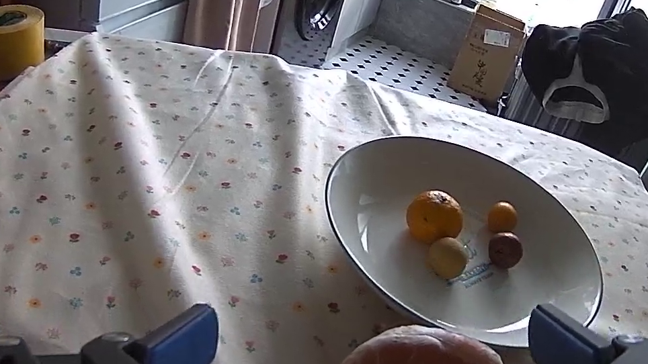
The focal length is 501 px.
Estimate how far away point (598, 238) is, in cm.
44.9
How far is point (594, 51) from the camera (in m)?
1.189
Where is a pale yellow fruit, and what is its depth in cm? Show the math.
Pixel: (447, 257)
Endpoints: (432, 243), (461, 273)
Apparent size = √((461 − 432)² + (273 − 243)²) = 42 px
Real size ≈ 2.9 cm
Distance from the camera = focal length × real size / apparent size = 501 × 2.9 / 42 = 34.6 cm
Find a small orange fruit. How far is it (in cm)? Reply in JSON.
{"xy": [502, 216], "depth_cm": 39.0}
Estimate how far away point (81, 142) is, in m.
0.341
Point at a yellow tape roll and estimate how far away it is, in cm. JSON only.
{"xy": [7, 42], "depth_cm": 35.9}
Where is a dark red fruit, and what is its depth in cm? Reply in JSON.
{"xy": [505, 248], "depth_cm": 35.6}
